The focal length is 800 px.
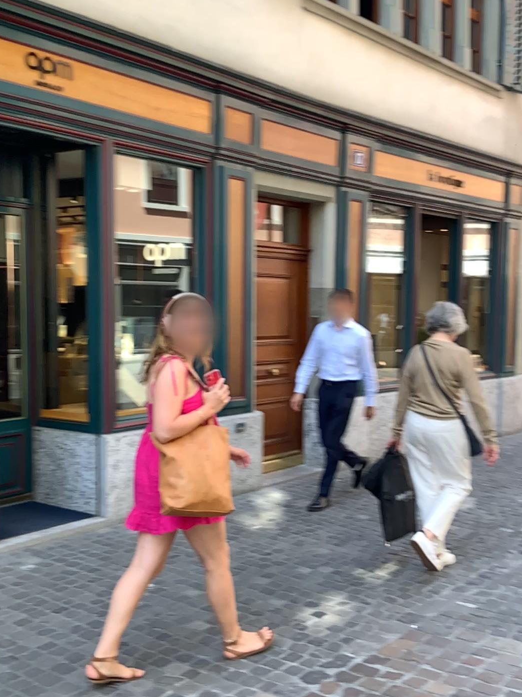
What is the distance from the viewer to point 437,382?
4833 millimetres

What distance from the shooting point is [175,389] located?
11.2ft

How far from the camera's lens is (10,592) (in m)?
4.36

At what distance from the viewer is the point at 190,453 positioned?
10.8 ft

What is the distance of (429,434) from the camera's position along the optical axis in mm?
4873

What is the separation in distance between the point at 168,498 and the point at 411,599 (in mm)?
1786

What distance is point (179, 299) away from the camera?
11.3 ft

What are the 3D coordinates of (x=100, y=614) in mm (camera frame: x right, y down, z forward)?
(-817, 1357, 4097)

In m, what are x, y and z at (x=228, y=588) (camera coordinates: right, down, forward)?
(-0.15, 1.07, 3.58)

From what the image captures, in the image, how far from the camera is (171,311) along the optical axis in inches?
138

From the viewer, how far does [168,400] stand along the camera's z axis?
3.40 meters

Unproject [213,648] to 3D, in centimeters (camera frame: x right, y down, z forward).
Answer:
(-22, 139, 371)

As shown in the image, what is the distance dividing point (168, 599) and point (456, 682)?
1.63m

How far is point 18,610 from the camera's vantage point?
4.12m
